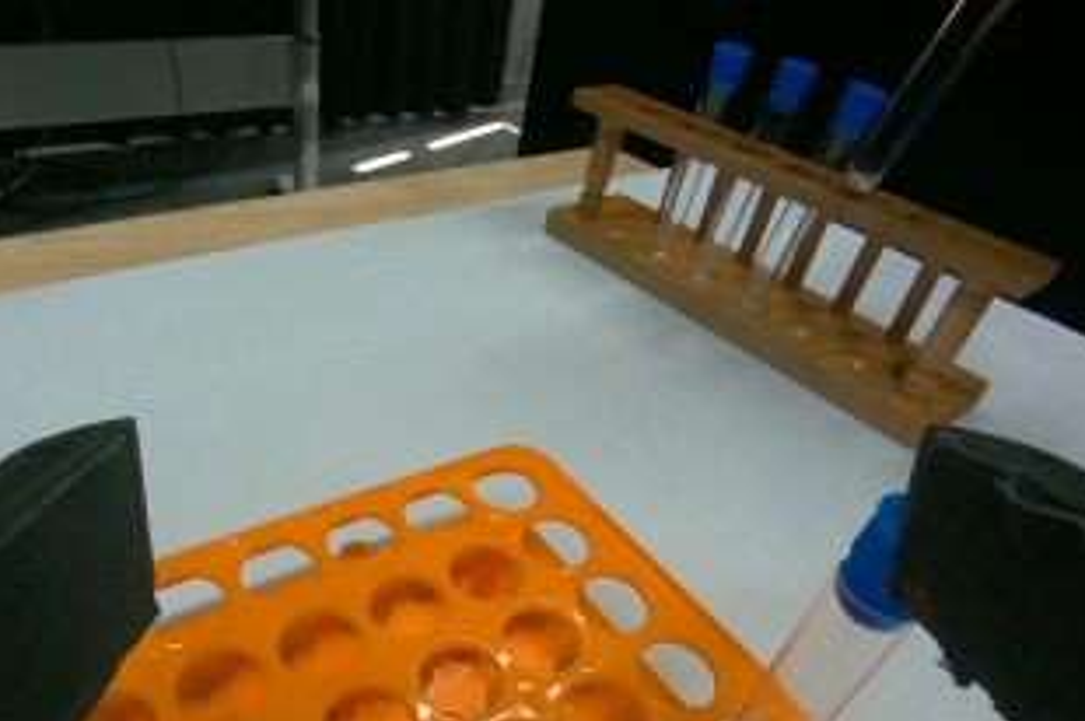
<question>To get rid of the wooden rack at column 894, row 379 with a single half-width crop, which side should I cut away, right or left?</question>
<answer>Right.</answer>
<question>If x were measured rightward from the left edge, which of the blue plastic cap at column 796, row 71 and the image centre would have the higher x, the object or the centre?</question>
<answer>The object.</answer>
